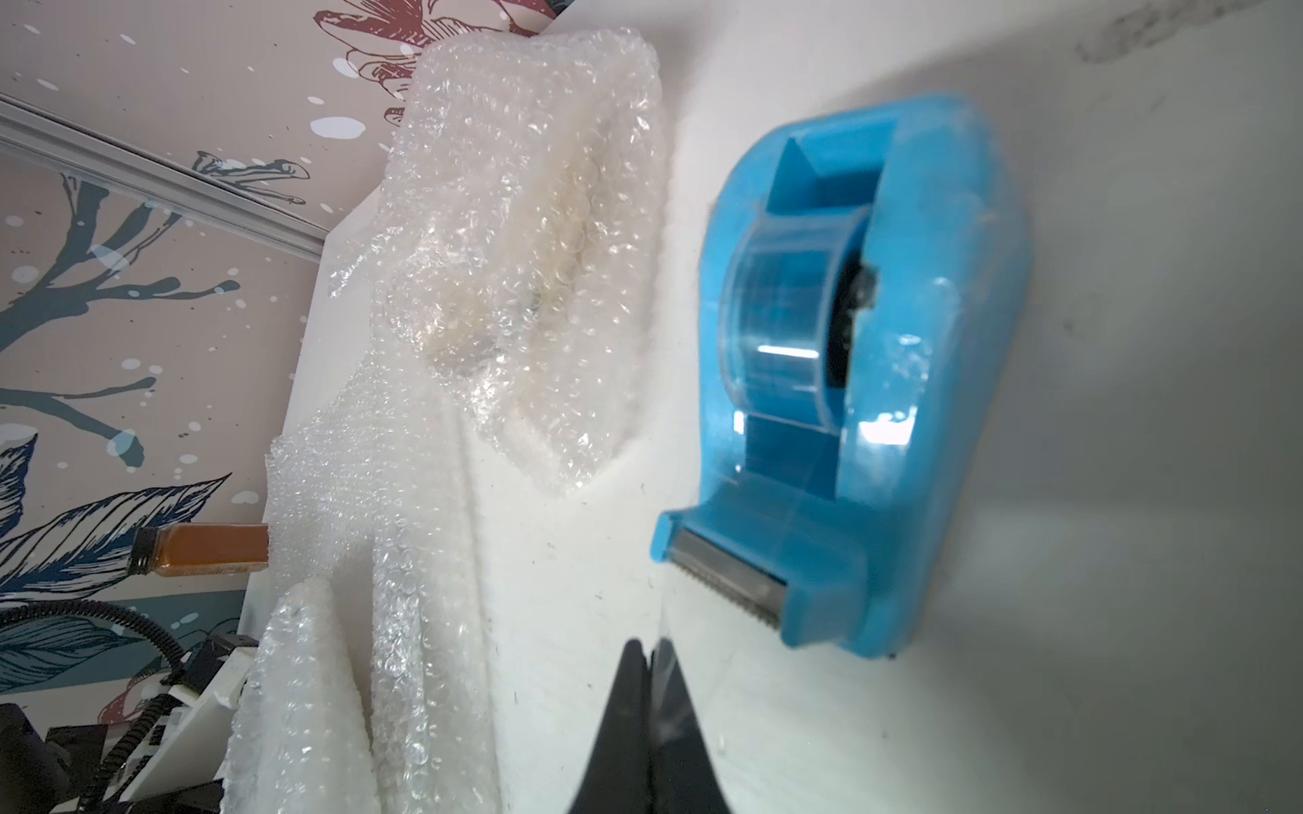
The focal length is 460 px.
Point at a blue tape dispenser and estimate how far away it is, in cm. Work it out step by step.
Position in the image: (881, 353)
Edges: (784, 643), (899, 101)
Apparent size = sqrt((899 - 784)^2 + (643 - 101)^2) = 554 px
True size ≈ 9.0 cm
Depth = focal length * true size / apparent size = 460 * 9.0 / 554 = 7.5 cm
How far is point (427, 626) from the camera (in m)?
0.214
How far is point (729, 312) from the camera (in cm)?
8.9
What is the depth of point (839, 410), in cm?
8.6
